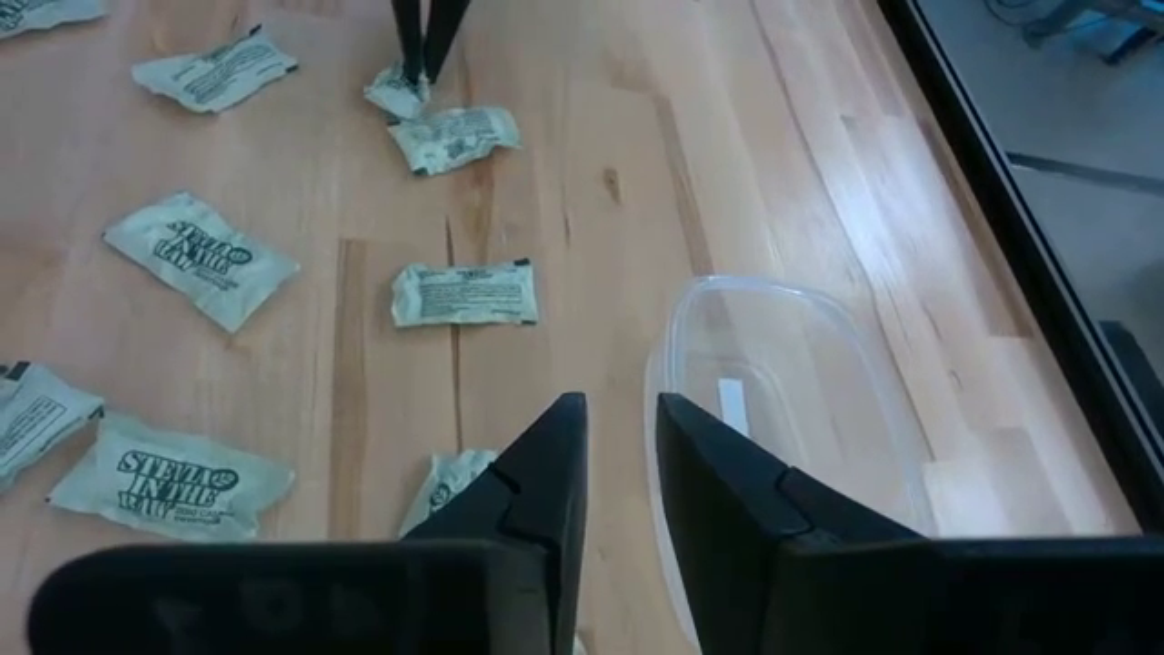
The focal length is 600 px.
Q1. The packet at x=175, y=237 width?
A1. 3.1 cm

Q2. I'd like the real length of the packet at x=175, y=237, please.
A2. 5.8 cm

